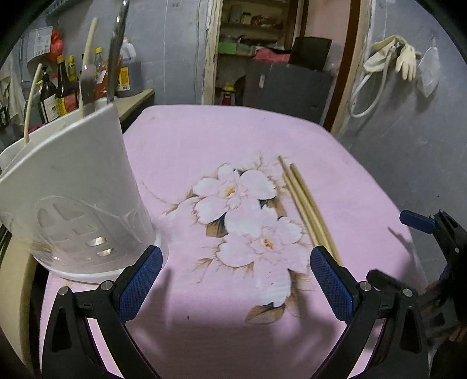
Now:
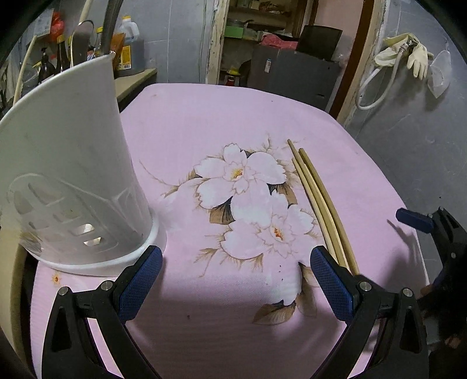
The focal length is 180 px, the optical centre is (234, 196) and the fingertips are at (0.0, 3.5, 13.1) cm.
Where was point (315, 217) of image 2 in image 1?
[304, 226]
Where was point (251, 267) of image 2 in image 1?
[243, 274]
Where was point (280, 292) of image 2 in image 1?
[270, 295]
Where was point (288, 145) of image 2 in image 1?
[279, 161]
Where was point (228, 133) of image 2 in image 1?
[221, 153]
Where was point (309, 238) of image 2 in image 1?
[298, 247]
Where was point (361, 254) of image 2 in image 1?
[350, 260]
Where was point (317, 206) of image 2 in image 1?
[306, 216]
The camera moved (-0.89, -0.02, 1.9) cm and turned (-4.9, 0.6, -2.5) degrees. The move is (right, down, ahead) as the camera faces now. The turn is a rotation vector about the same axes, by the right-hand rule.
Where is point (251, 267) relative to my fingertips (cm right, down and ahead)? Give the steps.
Match in image 1: (243, 274)
Lens distortion: small
Without the rotation = (243, 274) rotated by (4.9, -0.6, 2.5) degrees = (238, 257)
Disparity in x = 238 - 251 = -13 px
Pixels from centre = 238 - 234 = 4 px
Depth = (focal length * move right - pixels from centre * move ahead) / disparity = (180 * (-0.89) - 4 * 1.9) / (-13) = (-160.2 - 7.6) / (-13) = -167.8 / (-13) = 12.9 cm
Right of the camera: about 1.3 cm
Down from the camera: about 5.4 cm
Offset = (right, down, depth) - fingertips = (1.3, 5.4, 12.9) - (0.0, 3.5, 13.1) = (1.3, 1.9, -0.2) cm
Between the fingers? no
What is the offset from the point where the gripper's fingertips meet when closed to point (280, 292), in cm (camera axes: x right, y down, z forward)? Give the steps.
Match in image 1: (270, 295)
Lens distortion: too large to triangulate
Depth by eye: about 11.2 cm
Right of the camera: about 3.3 cm
Down from the camera: about 6.9 cm
Offset = (right, down, depth) - fingertips = (3.3, 6.9, 11.2) - (0.0, 3.5, 13.1) = (3.3, 3.4, -1.9) cm
Between the fingers? no
